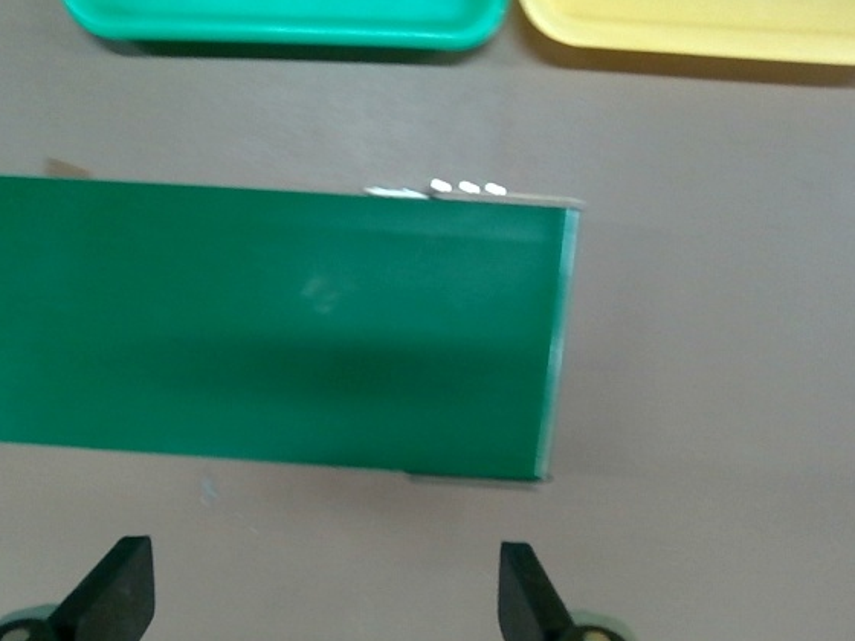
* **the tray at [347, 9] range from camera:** 35 cm
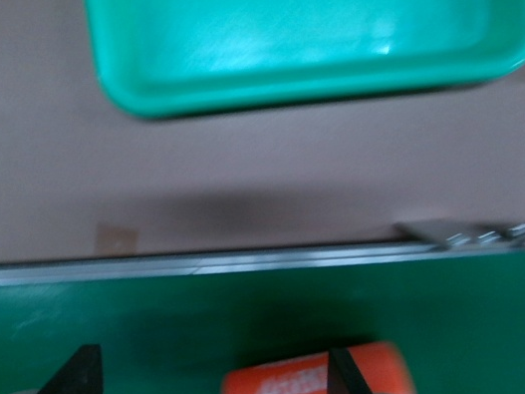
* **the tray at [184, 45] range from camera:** 24 cm
